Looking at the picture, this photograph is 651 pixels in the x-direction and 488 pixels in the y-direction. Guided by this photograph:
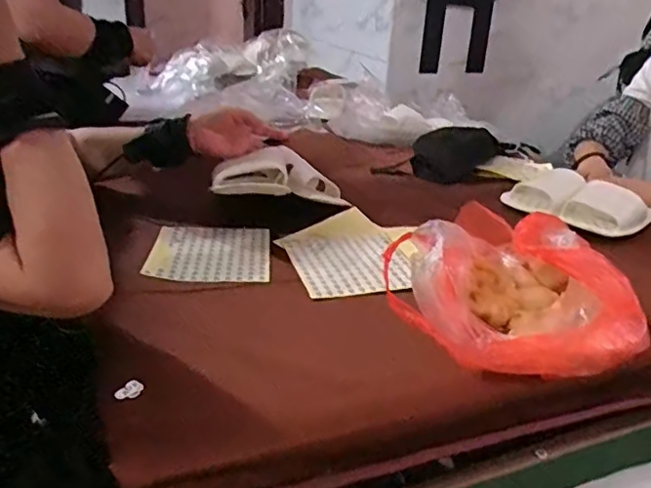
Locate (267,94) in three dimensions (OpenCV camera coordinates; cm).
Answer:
(-12.5, -32.4, 128.0)

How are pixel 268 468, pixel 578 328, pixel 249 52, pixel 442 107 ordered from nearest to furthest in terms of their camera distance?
pixel 268 468, pixel 578 328, pixel 442 107, pixel 249 52

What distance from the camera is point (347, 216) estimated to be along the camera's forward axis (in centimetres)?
89.1

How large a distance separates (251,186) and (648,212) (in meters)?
0.643

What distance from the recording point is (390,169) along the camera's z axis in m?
1.181

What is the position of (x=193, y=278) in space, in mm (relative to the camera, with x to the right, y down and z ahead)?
(-164, 43, 738)

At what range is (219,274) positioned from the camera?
743mm

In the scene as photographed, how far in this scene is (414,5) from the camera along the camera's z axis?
231.4cm

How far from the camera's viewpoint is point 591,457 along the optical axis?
2.119 feet

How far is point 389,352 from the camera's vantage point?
70.8 cm

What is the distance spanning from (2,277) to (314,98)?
1.125 meters

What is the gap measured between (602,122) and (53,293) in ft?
3.917

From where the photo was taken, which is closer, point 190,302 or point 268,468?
point 268,468

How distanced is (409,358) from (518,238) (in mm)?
247

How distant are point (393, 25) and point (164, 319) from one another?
6.389ft

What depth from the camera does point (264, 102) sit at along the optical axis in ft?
4.201

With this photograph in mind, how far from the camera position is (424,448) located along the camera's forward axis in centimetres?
55.0

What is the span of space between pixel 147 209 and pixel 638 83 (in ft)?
3.605

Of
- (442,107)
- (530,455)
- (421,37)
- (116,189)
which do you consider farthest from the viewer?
(421,37)

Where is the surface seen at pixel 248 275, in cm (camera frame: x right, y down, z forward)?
(-9.6, 4.0, 73.7)

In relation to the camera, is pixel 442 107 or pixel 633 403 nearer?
pixel 633 403

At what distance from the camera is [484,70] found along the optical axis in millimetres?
2594

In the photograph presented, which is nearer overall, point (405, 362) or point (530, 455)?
point (530, 455)
